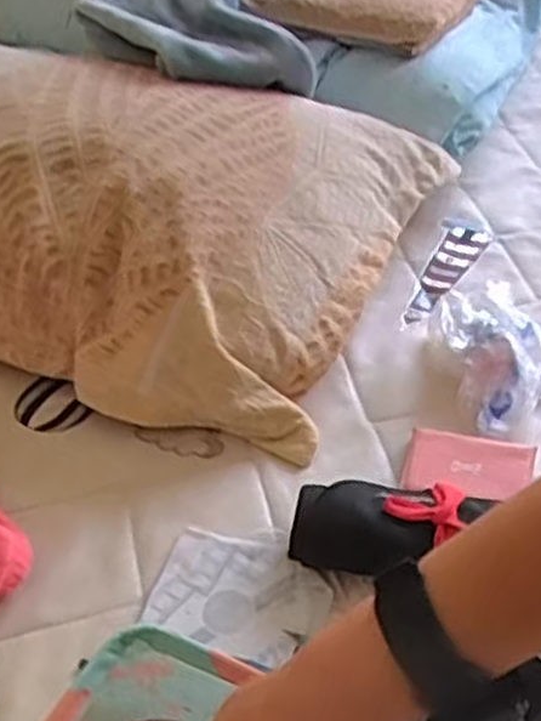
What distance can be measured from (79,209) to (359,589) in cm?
37.8

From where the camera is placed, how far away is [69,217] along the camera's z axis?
0.74 metres

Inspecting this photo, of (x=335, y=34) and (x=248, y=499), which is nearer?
(x=248, y=499)

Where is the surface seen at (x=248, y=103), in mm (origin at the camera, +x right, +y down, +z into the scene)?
(-19, -236, 837)

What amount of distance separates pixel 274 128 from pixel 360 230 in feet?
0.39

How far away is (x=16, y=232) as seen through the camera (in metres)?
0.75

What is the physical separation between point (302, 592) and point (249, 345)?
0.20m

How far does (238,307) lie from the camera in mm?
714

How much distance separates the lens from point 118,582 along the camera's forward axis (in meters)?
0.64

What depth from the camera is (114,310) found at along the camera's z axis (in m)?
0.72

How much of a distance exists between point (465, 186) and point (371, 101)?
0.457 feet

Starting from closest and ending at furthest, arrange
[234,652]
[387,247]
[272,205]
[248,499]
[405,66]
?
[234,652], [248,499], [272,205], [387,247], [405,66]

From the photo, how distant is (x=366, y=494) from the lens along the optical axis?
63.2cm

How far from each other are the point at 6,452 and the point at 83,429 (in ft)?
0.21

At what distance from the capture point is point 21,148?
0.77 m

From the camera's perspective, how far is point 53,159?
0.77 meters

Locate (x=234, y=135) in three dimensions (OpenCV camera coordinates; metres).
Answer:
(-0.030, -0.197, 0.798)

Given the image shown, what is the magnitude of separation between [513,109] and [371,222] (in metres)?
0.40

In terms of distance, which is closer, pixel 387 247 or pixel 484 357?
pixel 484 357

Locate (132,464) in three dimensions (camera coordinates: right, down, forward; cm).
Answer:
(-11.0, 8.5, 72.4)

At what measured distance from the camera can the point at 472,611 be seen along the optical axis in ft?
1.15

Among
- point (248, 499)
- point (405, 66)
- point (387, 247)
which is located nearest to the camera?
point (248, 499)

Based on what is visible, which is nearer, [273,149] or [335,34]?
[273,149]
